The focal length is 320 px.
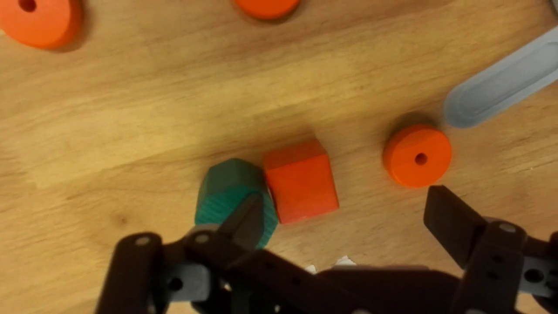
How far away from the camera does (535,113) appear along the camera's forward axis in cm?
18.8

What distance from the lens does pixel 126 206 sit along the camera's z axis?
0.184 meters

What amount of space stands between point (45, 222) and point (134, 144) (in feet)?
0.235

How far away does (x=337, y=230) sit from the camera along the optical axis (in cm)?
20.2

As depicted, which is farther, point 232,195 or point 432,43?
point 432,43

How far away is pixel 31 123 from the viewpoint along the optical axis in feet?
0.542

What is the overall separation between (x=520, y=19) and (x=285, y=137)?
13.9cm

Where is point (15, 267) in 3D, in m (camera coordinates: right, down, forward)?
(-0.158, 0.065, 0.191)

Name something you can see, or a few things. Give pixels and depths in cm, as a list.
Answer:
- red block (305, 187): 15.7 cm
- green block (233, 179): 15.4 cm

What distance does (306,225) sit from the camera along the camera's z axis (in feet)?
0.652

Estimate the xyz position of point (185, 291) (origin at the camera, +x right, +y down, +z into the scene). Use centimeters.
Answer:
(-3.3, 4.6, 11.0)

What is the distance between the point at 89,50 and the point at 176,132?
56mm

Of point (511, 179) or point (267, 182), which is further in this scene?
point (511, 179)

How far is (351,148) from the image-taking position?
18.5cm

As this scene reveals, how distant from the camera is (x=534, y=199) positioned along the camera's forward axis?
0.681 feet

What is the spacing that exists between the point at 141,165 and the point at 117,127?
0.94 inches

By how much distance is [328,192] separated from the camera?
159mm

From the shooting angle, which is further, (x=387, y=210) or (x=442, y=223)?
(x=387, y=210)
